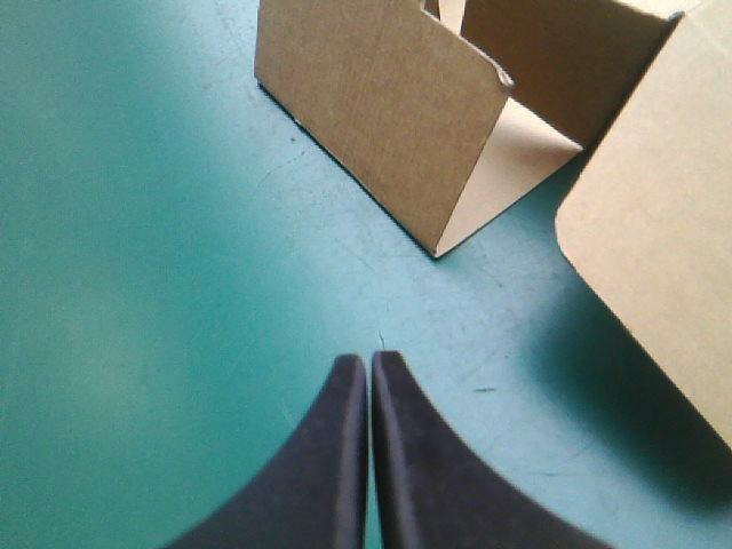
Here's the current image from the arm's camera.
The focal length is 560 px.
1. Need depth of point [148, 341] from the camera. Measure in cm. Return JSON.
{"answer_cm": 29}
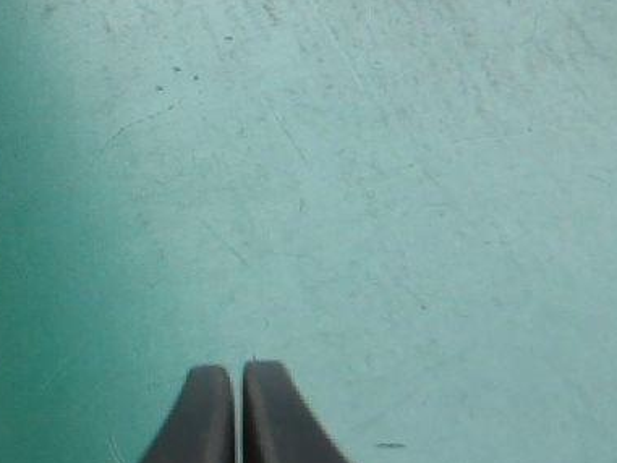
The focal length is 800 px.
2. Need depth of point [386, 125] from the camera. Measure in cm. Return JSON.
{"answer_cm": 34}
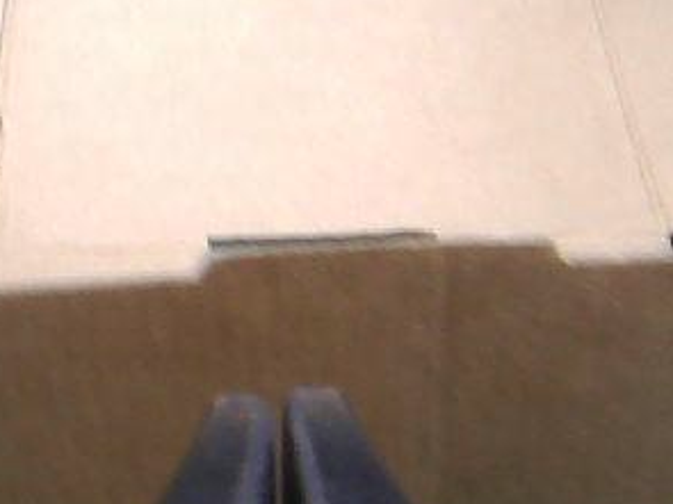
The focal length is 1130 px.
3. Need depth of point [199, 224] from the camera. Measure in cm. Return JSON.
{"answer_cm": 30}
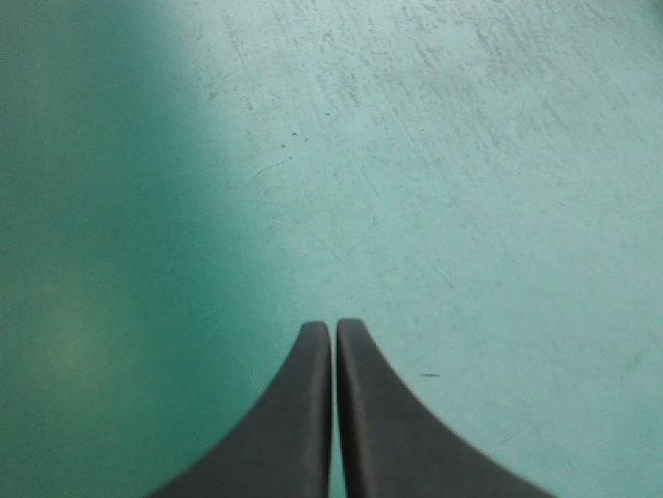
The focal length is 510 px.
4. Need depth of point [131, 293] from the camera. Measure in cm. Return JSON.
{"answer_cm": 30}
